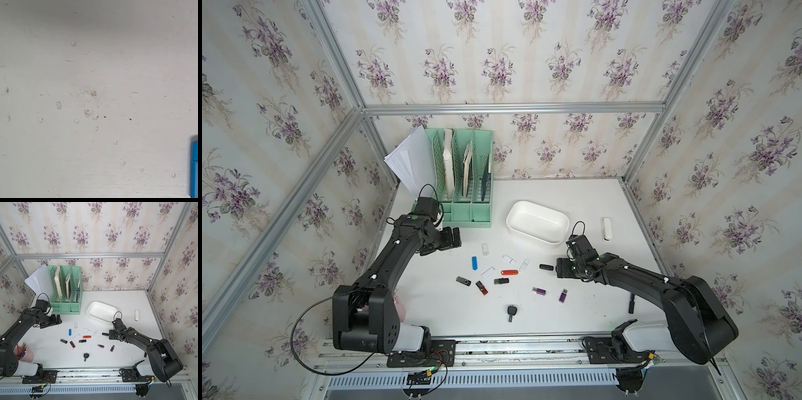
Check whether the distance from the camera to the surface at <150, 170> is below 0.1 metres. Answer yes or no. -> no
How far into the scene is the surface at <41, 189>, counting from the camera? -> 0.208 metres
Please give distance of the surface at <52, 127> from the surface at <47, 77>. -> 0.036 metres
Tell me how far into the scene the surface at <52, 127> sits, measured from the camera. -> 0.202 metres
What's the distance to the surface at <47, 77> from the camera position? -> 0.198 metres
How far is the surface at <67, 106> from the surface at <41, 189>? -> 0.066 metres
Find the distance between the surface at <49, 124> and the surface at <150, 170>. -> 0.091 metres
